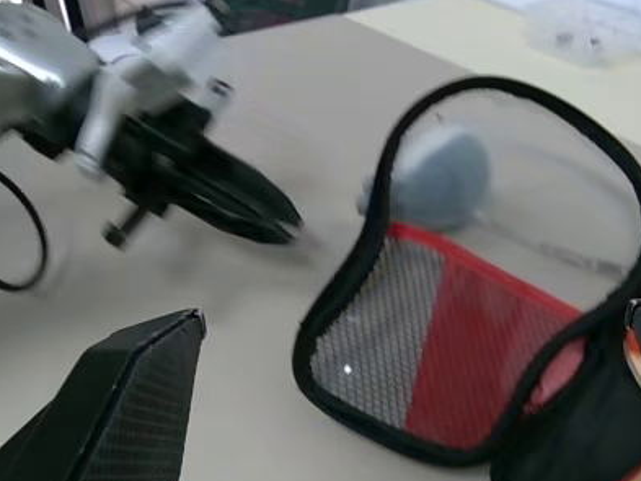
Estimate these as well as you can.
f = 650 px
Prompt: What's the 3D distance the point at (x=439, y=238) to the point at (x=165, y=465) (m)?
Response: ~0.281 meters.

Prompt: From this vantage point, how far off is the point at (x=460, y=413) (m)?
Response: ~0.298 meters.

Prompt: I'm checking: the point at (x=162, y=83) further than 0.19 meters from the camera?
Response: Yes.

